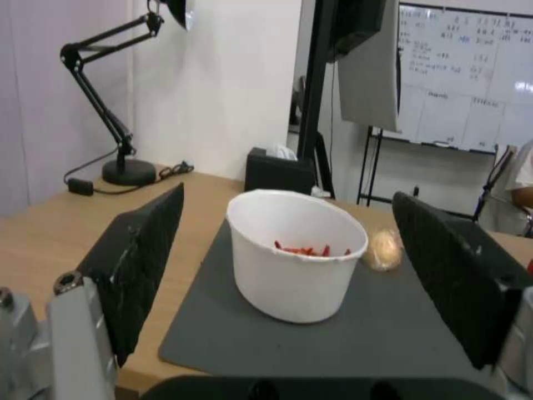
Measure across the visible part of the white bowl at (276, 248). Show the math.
Physical span ≈ 18.1 cm
Endpoints: (231, 227), (349, 282)
Apparent span = √((349 − 231)² + (282 − 227)²) = 130 px
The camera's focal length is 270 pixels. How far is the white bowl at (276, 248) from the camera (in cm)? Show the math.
Depth = focal length × physical span ÷ apparent span = 270 × 18.1 ÷ 130 = 37.6 cm
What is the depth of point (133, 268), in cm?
8.3
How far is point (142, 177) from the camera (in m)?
0.749
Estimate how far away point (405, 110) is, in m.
2.788
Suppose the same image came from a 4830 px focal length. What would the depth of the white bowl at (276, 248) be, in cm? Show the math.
Depth = focal length × physical span ÷ apparent span = 4830 × 18.1 ÷ 130 = 672.5 cm
